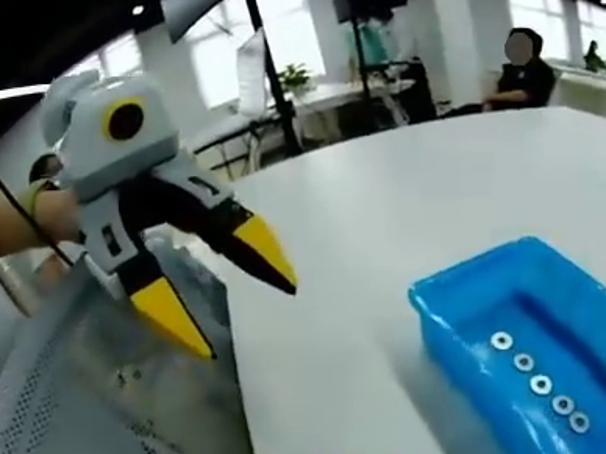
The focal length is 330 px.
Given the point at (313,367) and the point at (589,106), the farther one from the lens is the point at (589,106).
The 3D distance between the point at (349,173) and the point at (110,177) comes to 18 inches.
Looking at the point at (349,173) and the point at (191,194), the one further back is the point at (349,173).
